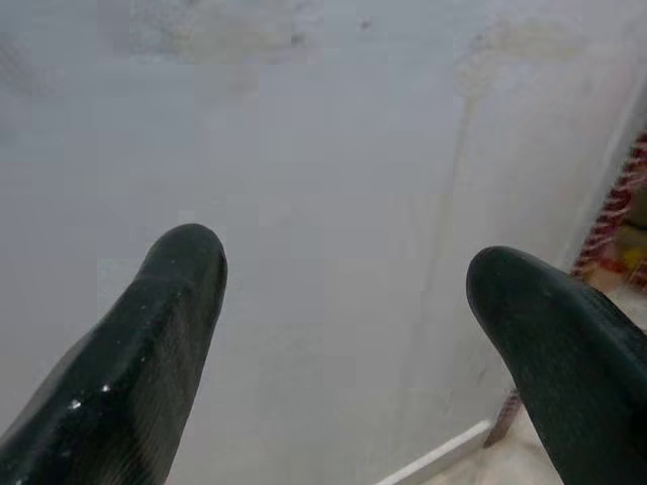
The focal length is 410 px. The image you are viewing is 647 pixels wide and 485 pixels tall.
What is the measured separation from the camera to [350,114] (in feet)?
1.099

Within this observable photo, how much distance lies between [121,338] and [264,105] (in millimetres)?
261

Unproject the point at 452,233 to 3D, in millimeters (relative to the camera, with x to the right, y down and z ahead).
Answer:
(150, -12, 487)

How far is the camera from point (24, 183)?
248 millimetres

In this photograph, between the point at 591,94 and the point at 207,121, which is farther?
the point at 591,94

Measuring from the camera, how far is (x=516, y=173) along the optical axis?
48.7 centimetres

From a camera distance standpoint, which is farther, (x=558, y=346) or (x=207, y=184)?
(x=207, y=184)

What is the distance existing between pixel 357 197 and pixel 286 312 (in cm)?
13.6

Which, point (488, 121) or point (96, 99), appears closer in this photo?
point (96, 99)

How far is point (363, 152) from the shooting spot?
14.26 inches

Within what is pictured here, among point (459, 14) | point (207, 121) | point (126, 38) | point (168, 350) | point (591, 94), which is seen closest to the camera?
point (168, 350)

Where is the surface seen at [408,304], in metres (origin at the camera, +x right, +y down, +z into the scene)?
(0.104, 0.076, 0.515)

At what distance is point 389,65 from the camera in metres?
0.329

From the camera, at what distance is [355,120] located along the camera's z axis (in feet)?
1.118

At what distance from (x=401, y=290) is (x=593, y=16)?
13.84 inches

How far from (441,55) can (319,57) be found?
11.9 centimetres

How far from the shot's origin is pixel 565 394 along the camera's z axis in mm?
71

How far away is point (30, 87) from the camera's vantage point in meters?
0.226

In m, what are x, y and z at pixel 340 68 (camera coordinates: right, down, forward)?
(0.011, -0.133, 0.309)

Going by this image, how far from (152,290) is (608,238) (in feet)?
2.373

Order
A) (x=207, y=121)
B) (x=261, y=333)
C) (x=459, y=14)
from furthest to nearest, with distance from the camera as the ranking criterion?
(x=261, y=333) > (x=459, y=14) > (x=207, y=121)

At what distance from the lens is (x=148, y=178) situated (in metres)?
0.281
